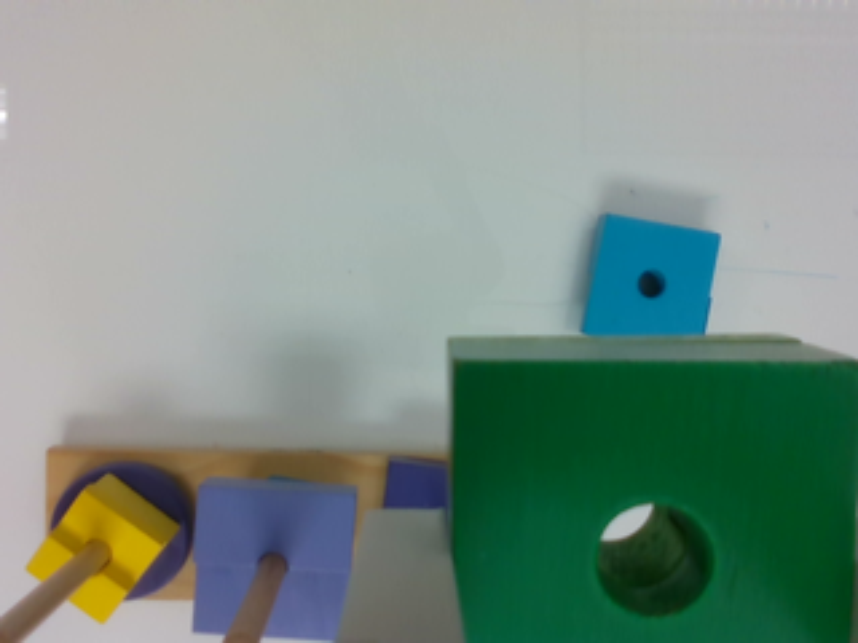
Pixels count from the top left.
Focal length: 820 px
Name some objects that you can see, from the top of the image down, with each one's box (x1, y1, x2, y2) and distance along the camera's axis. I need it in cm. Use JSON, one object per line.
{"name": "blue block", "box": [582, 214, 721, 335], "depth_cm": 48.8}
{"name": "wooden peg board", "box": [46, 447, 389, 600], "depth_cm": 48.1}
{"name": "blue block", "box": [383, 458, 448, 509], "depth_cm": 46.7}
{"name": "dark purple round block", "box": [51, 461, 193, 600], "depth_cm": 45.5}
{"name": "yellow block", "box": [27, 474, 180, 622], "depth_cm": 42.2}
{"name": "blue block", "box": [193, 480, 357, 640], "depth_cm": 40.8}
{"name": "purple square block", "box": [193, 480, 357, 571], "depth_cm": 40.8}
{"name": "purple square block", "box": [193, 565, 351, 640], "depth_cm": 41.8}

